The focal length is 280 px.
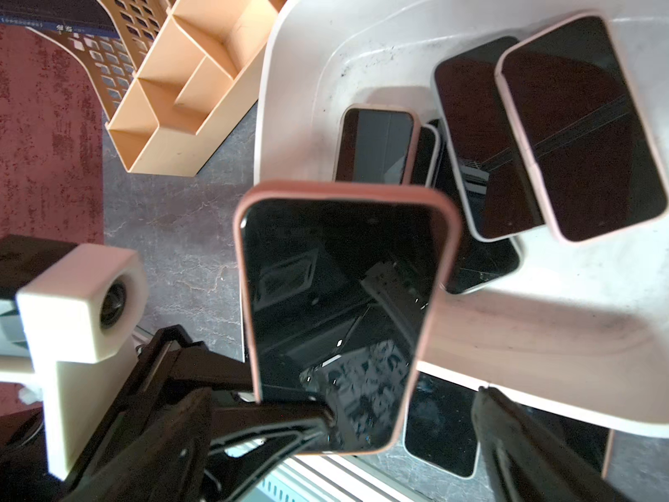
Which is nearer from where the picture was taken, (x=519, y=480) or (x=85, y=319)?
(x=519, y=480)

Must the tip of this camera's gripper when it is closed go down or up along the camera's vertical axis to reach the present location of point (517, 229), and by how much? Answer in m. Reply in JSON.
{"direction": "up", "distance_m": 0.066}

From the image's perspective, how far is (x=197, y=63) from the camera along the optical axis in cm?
34.0

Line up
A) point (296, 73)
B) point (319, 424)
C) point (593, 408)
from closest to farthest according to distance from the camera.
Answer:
point (319, 424) → point (593, 408) → point (296, 73)

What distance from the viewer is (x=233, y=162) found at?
0.395 metres

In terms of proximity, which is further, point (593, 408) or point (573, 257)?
point (573, 257)

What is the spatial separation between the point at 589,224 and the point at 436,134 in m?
0.134

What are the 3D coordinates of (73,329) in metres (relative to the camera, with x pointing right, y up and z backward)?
(-0.087, -0.024, -0.096)

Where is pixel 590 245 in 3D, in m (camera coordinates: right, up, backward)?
(0.208, 0.004, -0.225)

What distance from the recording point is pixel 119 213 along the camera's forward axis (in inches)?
21.39

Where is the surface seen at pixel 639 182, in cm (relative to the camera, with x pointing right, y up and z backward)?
(22.1, 4.6, -19.9)

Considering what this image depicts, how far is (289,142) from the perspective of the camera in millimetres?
297

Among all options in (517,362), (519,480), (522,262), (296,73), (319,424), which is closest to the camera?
(519,480)

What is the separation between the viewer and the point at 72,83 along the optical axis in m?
0.531

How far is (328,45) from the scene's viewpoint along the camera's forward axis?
281mm

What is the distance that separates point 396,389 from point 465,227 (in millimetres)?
178

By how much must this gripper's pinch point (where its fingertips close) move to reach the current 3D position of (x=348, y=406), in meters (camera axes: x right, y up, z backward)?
(0.004, -0.021, -0.041)

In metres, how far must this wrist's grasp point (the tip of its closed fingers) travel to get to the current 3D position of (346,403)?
0.045

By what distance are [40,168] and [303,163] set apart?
0.536 metres

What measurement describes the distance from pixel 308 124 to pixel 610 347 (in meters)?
0.331

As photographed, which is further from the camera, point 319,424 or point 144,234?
point 144,234

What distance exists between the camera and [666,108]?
0.195 metres

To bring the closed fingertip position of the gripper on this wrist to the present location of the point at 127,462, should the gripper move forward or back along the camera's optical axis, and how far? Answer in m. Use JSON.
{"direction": "back", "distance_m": 0.030}

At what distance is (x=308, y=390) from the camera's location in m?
0.135

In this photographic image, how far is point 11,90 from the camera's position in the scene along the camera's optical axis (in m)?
0.471

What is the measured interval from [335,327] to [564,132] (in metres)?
0.229

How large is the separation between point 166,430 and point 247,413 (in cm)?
6.5
